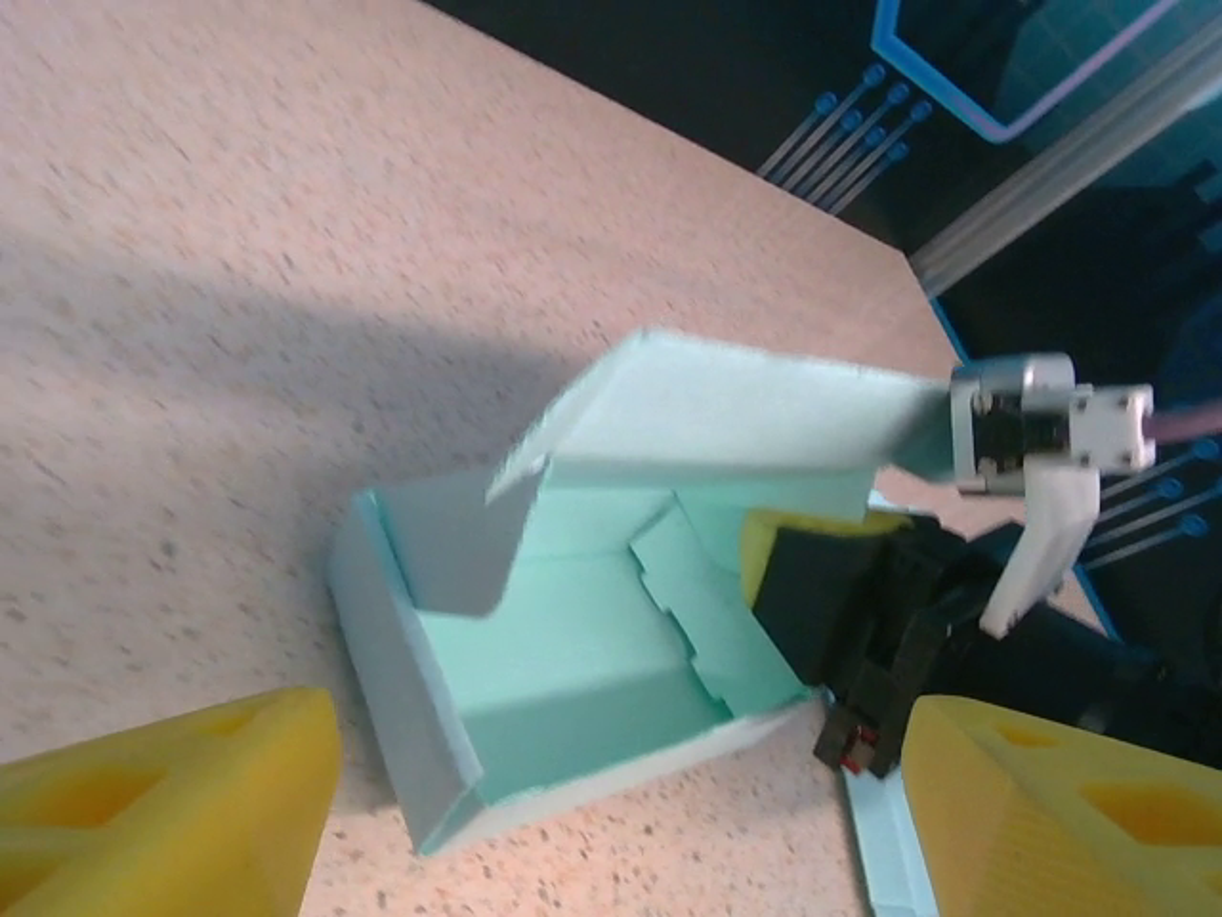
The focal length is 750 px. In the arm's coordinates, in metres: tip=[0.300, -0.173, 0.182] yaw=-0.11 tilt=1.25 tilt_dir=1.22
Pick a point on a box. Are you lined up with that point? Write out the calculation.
Box: at (575, 660)
Where the gripper would land, going straight down: (258, 906)
Gap right in the picture ~ 0.091 m
Gap up in the picture ~ 0.093 m
Picture right, in the arm's axes = (cos(yaw), sin(yaw)) = (cos(-0.11), sin(-0.11)) = (0.994, -0.110)
Picture up, in the arm's axes = (-sin(yaw), cos(yaw)) = (0.110, 0.994)
Move = gap right * picture right + gap up * picture up = 0.091 * (0.994, -0.110) + 0.093 * (0.110, 0.994) = (0.101, 0.082) m
Goal = tip + move = (0.300, -0.173) + (0.101, 0.082) = (0.401, -0.091) m
Distance to move = sqrt(0.101**2 + 0.082**2) = 0.130 m
Lined up (within 0.02 m)? 0.130 >= 0.02, so no
